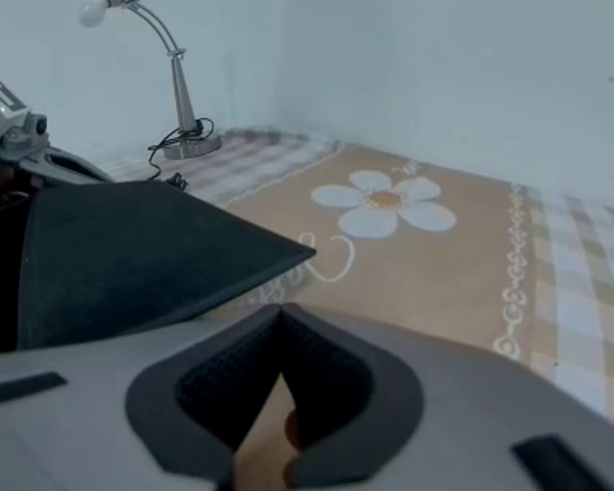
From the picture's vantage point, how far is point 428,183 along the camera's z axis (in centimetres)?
32.6

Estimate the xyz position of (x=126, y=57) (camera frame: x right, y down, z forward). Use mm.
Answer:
(-525, -522, 449)

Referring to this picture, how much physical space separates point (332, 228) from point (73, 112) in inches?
29.82

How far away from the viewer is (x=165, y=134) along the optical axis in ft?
2.126

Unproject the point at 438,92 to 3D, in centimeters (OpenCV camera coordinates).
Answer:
(22.0, -23.1, 31.8)

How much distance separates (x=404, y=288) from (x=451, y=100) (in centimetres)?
32.3

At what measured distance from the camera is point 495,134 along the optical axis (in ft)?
0.993

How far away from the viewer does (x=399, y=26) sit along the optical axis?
285 mm

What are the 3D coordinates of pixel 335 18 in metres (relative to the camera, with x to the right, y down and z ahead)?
(0.066, -0.417, 0.330)

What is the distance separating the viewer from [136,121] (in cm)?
56.4

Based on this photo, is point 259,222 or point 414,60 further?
point 414,60

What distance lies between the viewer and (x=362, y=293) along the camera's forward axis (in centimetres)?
18.5

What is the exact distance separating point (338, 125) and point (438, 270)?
0.381m

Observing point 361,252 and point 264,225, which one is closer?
point 361,252

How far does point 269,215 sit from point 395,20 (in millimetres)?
381

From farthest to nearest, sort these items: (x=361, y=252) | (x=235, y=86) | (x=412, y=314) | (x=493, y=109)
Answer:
(x=235, y=86) → (x=493, y=109) → (x=361, y=252) → (x=412, y=314)

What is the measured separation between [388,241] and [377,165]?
207mm

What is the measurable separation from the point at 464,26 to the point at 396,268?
36.5 centimetres

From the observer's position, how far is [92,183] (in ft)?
0.544

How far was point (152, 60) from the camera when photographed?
0.506m

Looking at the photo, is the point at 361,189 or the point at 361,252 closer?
the point at 361,252

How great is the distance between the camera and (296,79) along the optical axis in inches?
18.02

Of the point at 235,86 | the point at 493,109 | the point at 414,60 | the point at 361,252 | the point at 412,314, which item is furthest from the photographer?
the point at 235,86
